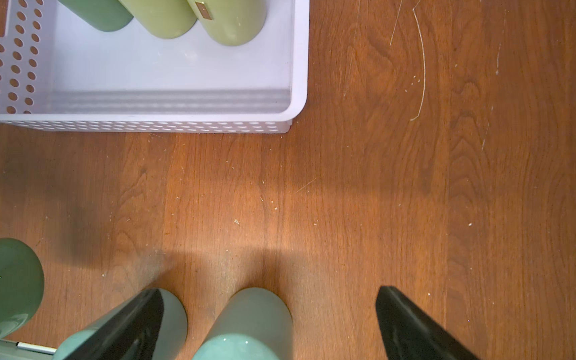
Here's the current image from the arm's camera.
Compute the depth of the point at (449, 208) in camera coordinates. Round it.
9 in.
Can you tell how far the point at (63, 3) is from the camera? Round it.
8 in.
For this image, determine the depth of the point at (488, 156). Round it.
9 in.
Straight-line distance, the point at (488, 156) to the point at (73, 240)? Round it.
18 in.
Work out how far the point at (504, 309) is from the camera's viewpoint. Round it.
9 in.
